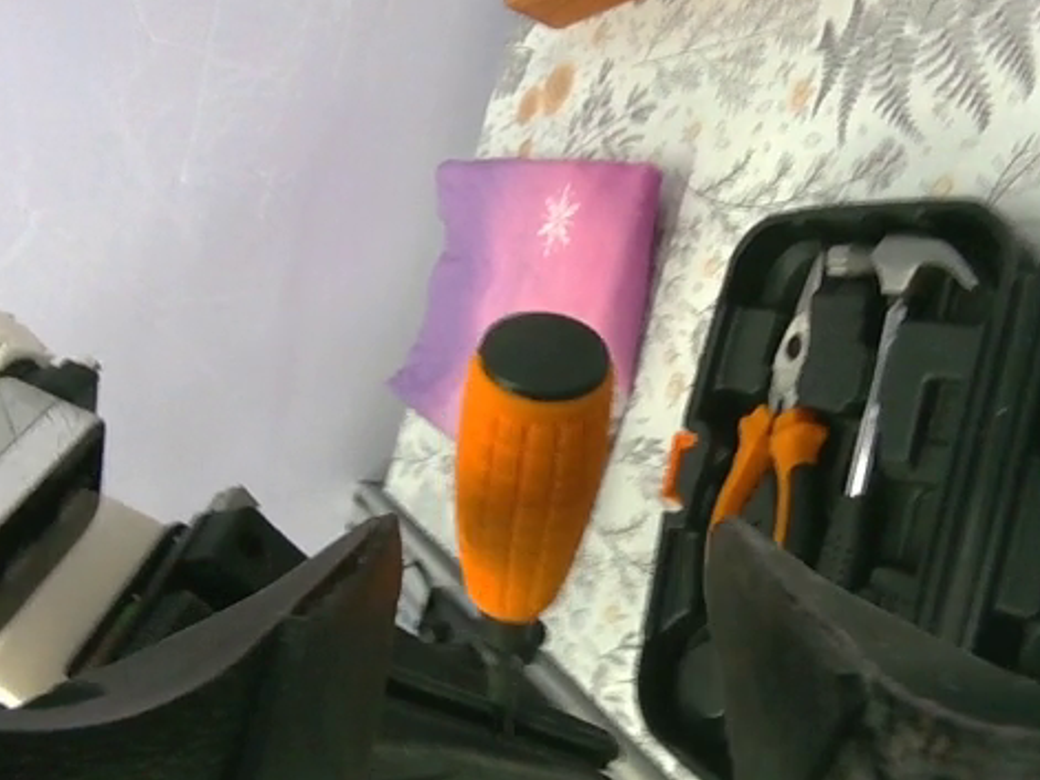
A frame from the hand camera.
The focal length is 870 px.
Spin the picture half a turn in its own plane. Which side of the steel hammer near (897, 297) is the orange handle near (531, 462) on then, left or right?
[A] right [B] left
A
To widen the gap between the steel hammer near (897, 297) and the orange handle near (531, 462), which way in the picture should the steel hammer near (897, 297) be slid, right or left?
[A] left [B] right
B
